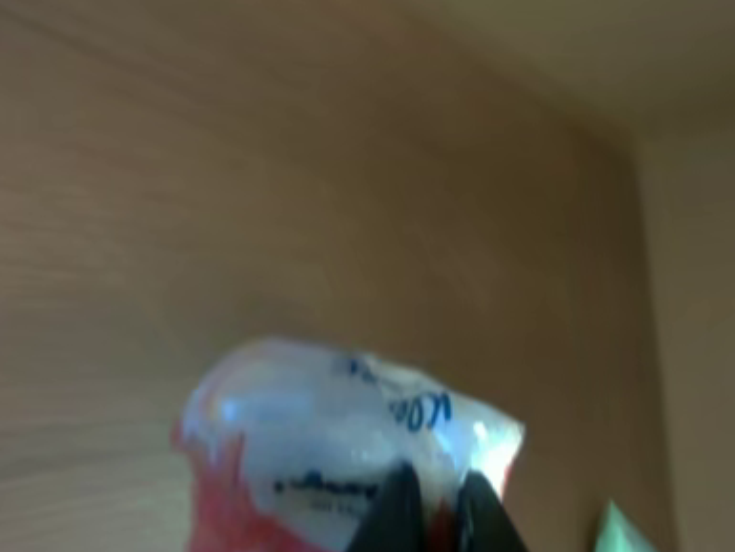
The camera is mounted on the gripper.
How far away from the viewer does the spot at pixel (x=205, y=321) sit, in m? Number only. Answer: 0.241
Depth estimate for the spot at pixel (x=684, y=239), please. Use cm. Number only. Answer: 64.4
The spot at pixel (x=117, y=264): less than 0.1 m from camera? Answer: No.
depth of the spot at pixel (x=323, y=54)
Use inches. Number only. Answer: 12.3
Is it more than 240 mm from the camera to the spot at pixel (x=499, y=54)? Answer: Yes.
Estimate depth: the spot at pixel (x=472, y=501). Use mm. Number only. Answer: 79
